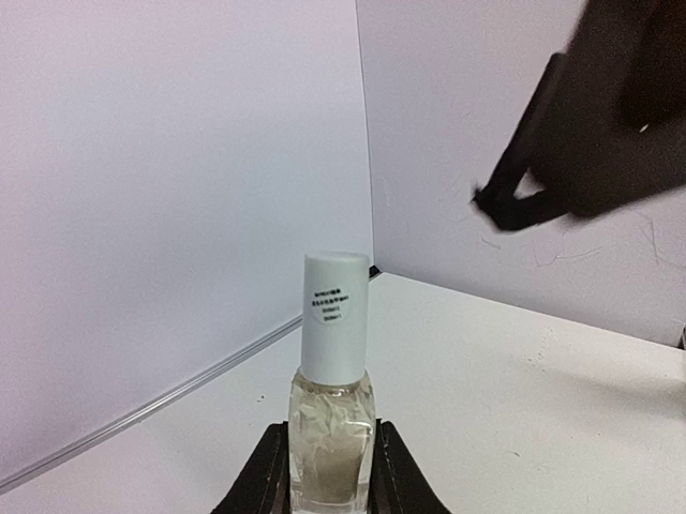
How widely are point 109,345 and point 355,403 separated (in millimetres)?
517

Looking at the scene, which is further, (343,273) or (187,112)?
(187,112)

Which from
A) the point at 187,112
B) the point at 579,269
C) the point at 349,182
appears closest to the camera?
the point at 187,112

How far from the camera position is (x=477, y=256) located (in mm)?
737

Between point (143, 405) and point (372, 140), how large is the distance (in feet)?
2.376

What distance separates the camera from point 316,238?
76.0 centimetres

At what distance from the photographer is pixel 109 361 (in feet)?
1.513

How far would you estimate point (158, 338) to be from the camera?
0.521 meters

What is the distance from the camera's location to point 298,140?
669 mm

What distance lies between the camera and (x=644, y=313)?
1.670ft

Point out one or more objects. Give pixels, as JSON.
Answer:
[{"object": "small clear polish bottle", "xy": [332, 429]}]

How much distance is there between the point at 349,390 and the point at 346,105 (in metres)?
0.751

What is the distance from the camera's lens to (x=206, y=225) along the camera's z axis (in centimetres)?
55.7

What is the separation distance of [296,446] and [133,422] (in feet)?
1.777

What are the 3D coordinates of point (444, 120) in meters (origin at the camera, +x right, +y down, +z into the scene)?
(0.224, -0.263, 0.687)

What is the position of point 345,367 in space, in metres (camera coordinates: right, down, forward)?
(0.003, 0.027, 0.081)

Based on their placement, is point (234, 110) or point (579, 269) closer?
point (234, 110)

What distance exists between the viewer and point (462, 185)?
2.328 feet
